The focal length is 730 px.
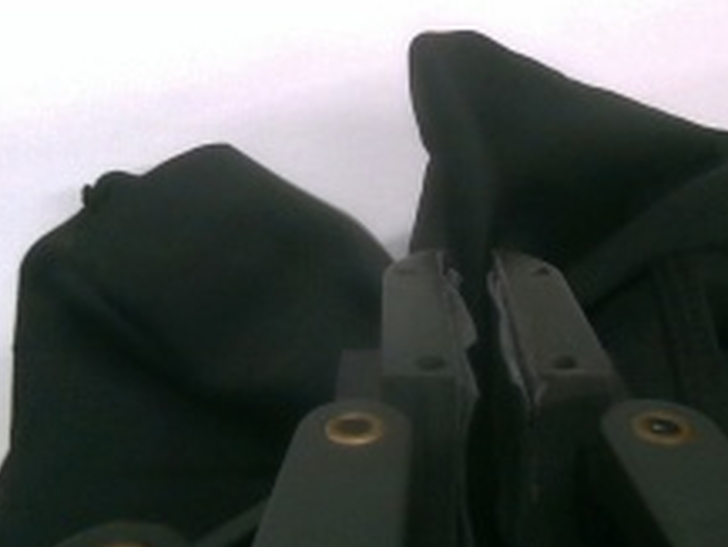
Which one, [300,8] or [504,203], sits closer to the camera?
[504,203]

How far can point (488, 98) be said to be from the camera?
152 mm

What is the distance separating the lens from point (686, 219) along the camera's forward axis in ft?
0.549

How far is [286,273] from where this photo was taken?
158 millimetres

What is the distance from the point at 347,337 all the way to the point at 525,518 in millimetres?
70

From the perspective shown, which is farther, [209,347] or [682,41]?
[682,41]

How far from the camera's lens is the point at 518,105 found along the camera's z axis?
156mm

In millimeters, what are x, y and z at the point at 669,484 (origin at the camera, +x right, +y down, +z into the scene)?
(26, 18, 61)

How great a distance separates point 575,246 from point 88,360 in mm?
105

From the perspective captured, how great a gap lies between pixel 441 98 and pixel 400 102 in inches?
2.77

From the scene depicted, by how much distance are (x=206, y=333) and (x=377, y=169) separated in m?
0.073

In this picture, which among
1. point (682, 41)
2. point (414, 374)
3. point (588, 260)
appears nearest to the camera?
point (414, 374)

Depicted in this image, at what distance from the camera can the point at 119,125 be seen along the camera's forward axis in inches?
7.30

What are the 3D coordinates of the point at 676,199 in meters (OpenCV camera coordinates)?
(0.073, -0.017, 0.167)

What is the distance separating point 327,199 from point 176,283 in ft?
0.170

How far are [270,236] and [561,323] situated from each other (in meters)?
0.089

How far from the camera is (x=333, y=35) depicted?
0.717ft

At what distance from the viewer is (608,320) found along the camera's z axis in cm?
16.0

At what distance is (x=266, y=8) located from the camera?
218 mm

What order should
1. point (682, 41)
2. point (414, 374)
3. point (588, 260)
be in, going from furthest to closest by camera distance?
1. point (682, 41)
2. point (588, 260)
3. point (414, 374)

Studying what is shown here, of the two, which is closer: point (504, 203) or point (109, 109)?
point (504, 203)

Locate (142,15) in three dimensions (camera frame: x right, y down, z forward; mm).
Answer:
(-62, -73, 206)

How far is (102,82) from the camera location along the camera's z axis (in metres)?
0.191
